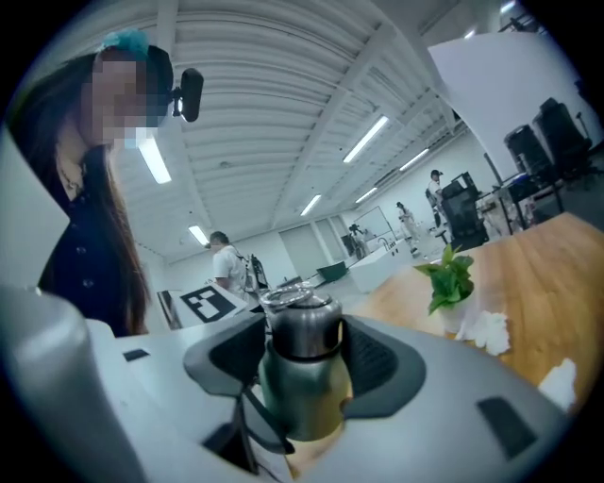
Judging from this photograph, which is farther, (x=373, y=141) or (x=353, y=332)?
(x=373, y=141)

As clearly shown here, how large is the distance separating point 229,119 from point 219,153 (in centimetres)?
51.4

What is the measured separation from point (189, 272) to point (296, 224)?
146.51 inches

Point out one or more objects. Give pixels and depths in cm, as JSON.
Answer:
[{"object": "lid", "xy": [304, 326], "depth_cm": 8.5}]

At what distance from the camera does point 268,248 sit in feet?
14.925

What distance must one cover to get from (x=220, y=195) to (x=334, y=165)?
2.608 m

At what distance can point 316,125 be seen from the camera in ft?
6.049

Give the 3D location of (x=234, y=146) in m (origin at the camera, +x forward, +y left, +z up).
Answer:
(1.615, 0.941, 1.318)

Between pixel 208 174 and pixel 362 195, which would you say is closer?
pixel 208 174

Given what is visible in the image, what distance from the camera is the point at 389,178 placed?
14.668 ft

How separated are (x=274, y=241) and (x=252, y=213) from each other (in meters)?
1.333

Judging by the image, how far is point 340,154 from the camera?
9.076ft

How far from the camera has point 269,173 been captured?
249.8 centimetres

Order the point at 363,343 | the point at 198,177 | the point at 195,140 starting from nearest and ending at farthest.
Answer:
the point at 363,343 → the point at 195,140 → the point at 198,177

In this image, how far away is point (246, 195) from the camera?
2.814 m

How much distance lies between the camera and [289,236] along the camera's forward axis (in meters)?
4.796

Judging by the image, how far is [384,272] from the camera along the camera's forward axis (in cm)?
243.4

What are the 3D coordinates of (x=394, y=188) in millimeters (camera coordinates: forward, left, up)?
(4571, -3396, 2043)
